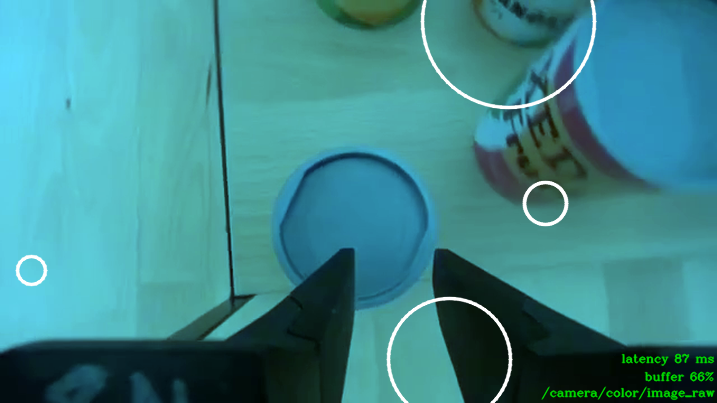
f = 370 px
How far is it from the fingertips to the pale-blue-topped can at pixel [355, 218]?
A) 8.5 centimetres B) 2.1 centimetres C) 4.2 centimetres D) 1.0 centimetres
C) 4.2 centimetres
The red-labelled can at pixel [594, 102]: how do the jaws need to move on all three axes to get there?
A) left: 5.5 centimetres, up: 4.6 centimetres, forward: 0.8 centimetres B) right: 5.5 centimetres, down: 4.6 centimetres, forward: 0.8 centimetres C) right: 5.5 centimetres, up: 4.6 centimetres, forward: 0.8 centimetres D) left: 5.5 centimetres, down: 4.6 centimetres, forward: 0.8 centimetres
C) right: 5.5 centimetres, up: 4.6 centimetres, forward: 0.8 centimetres
